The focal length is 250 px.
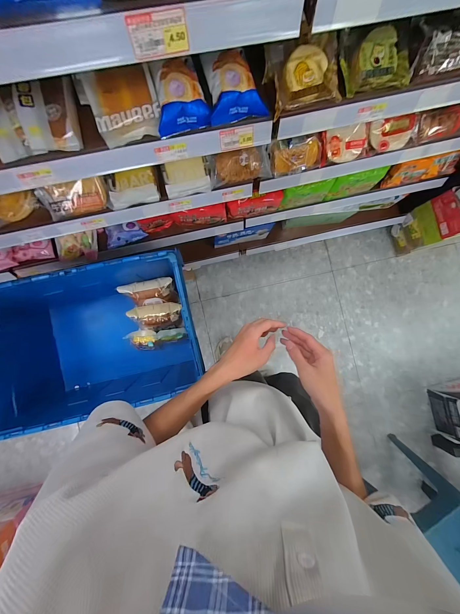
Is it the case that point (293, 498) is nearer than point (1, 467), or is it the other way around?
point (293, 498)

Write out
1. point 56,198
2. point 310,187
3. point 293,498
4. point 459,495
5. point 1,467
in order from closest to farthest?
point 293,498, point 56,198, point 310,187, point 459,495, point 1,467

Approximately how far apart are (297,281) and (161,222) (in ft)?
2.71

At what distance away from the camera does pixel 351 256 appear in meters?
1.44

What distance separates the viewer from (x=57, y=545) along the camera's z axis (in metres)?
0.17

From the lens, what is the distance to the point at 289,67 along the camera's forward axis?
45.1 centimetres

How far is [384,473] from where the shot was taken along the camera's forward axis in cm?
138.0

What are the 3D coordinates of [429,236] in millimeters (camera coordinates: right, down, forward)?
(966, -339, 1208)

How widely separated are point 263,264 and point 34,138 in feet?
3.67

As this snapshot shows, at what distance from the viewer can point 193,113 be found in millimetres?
451

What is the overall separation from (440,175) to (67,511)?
4.698 feet

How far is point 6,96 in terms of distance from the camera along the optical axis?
417 mm

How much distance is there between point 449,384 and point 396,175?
4.010ft

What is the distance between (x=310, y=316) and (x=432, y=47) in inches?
43.31

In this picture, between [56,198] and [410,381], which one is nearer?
[56,198]

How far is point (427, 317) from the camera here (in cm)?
147.3

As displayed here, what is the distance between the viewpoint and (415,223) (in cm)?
125.5

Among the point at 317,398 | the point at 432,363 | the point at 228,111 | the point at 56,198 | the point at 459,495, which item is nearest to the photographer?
the point at 317,398

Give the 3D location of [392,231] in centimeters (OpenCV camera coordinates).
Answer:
(92.5, -42.7, 141.6)

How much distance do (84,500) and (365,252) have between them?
1.59m

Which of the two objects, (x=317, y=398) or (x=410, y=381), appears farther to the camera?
(x=410, y=381)

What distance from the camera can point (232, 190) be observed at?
2.356ft

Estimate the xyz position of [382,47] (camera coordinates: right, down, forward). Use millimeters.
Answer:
(285, -486, 467)
